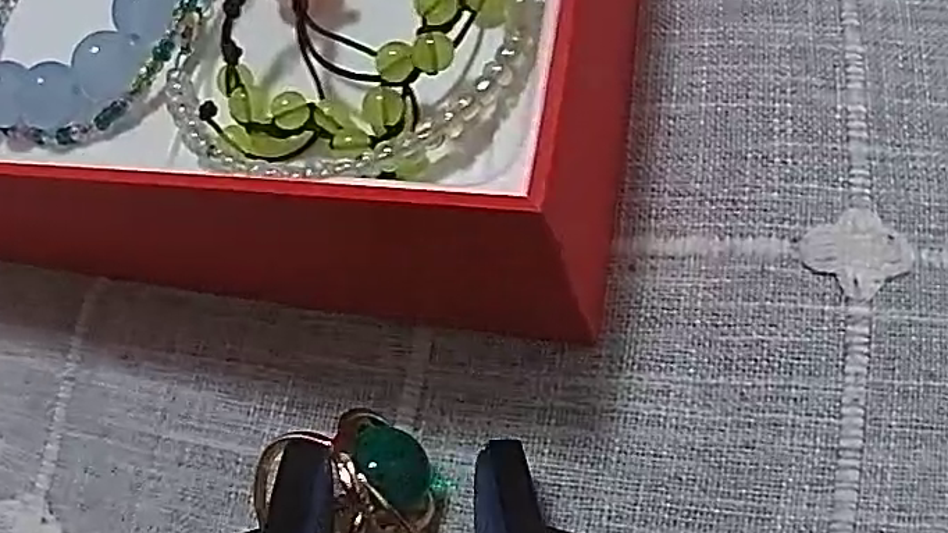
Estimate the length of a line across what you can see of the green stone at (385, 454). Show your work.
Real size ~ 1.5 cm
Endpoints: (360, 427), (426, 497)
Apparent size = sqrt((426 - 360)**2 + (497 - 427)**2) = 96 px
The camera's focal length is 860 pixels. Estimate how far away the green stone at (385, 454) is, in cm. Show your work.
Depth = focal length * real size / apparent size = 860 * 1.5 / 96 = 13.4 cm
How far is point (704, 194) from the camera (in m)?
0.140
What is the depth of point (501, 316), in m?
0.130
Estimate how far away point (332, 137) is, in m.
0.120
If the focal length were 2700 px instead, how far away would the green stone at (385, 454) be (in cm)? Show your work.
Depth = focal length * real size / apparent size = 2700 * 1.5 / 96 = 42.2 cm
